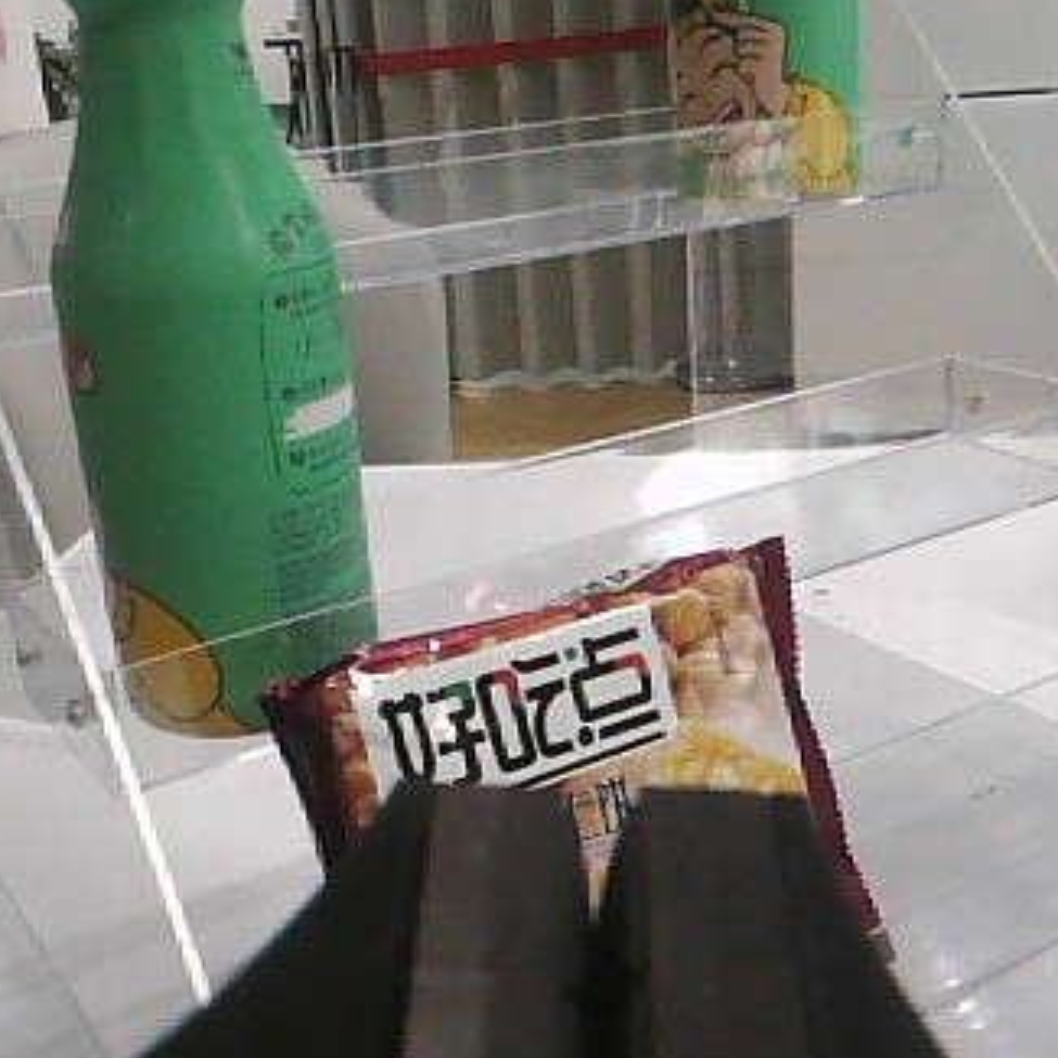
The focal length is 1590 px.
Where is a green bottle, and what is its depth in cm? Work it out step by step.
Position in the image: (196, 278)
Endpoints: (57, 297), (330, 252)
Apparent size = √((330 − 57)² + (297 − 252)²) = 277 px
Physical size ≈ 6.2 cm
Distance = focal length × physical size / apparent size = 1590 × 6.2 / 277 = 35.6 cm
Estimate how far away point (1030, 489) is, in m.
0.518
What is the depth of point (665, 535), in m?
0.437
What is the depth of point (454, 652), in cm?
36.5
